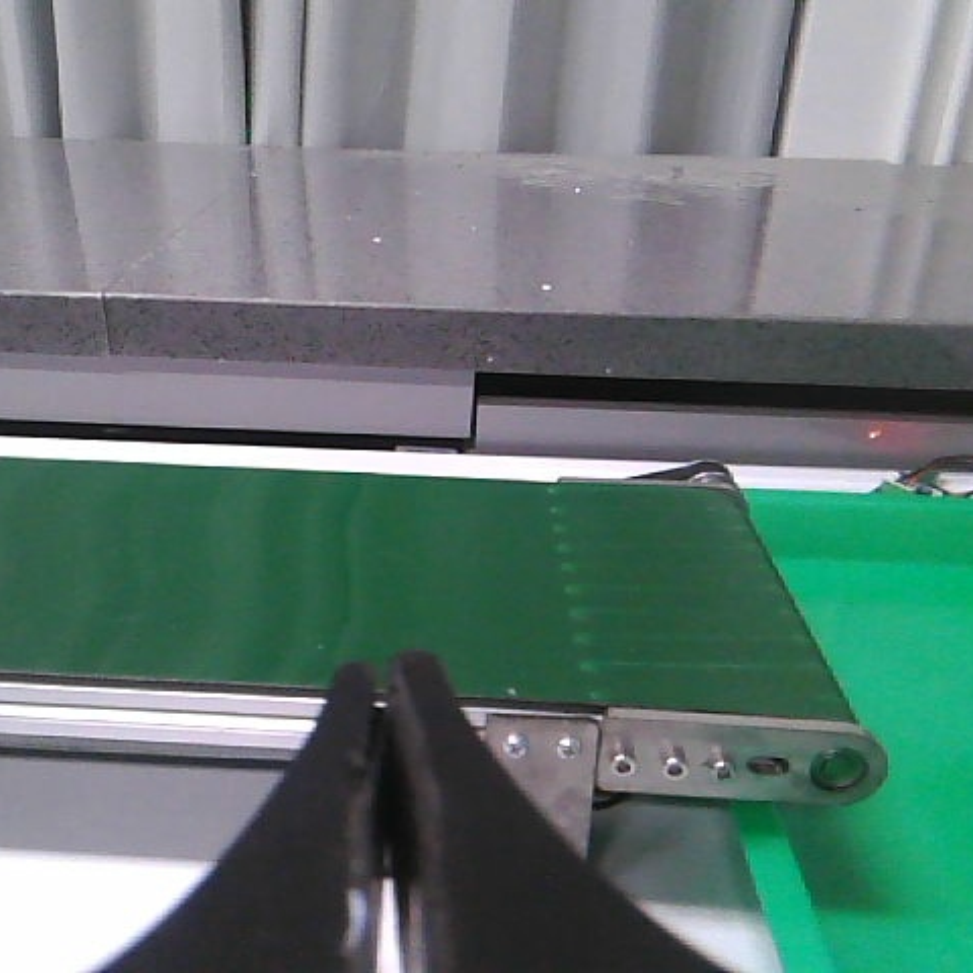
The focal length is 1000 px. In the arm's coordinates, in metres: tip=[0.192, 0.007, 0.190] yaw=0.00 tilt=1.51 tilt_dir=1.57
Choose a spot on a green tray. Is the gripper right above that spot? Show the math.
Green tray: pixel (929, 690)
Where the gripper would land: below the image
Gap right in the image ≈ 0.222 m
Gap up in the image ≈ 0.242 m
Image right, in the arm's axes = (cos(yaw), sin(yaw)) = (cos(0.00), sin(0.00)) = (1.000, 0.000)
Image up, in the arm's axes = (-sin(yaw), cos(yaw)) = (0.000, 1.000)
Move = gap right × image right + gap up × image up = 0.222 × (1.000, 0.000) + 0.242 × (0.000, 1.000) = (0.222, 0.242) m
New position = tip + move = (0.192, 0.007) + (0.222, 0.242) = (0.414, 0.249) m
Distance to move = √(0.222² + 0.242²) = 0.328 m
Lined up (within 0.02 m)? 0.328 ≥ 0.02, so no
